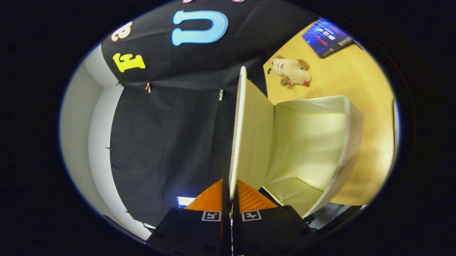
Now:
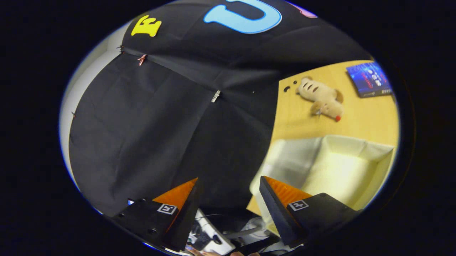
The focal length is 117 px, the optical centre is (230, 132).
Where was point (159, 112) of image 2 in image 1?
[183, 121]
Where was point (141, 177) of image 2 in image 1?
[184, 173]
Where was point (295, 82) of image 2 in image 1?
[272, 63]
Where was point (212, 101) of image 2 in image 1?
[219, 99]
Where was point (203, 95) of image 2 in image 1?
[211, 97]
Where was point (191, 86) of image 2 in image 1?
[199, 94]
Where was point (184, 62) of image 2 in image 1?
[183, 78]
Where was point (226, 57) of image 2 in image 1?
[212, 63]
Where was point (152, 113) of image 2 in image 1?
[177, 124]
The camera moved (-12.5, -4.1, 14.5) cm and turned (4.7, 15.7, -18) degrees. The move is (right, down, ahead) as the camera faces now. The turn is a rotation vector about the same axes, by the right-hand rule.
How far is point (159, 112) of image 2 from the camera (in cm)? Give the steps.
Match in image 1: (183, 121)
Lens distortion: too large to triangulate
Depth by eye ~ 59.8 cm
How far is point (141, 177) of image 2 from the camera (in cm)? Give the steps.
Match in image 1: (184, 173)
Lens distortion: too large to triangulate
Depth by eye ~ 48.0 cm
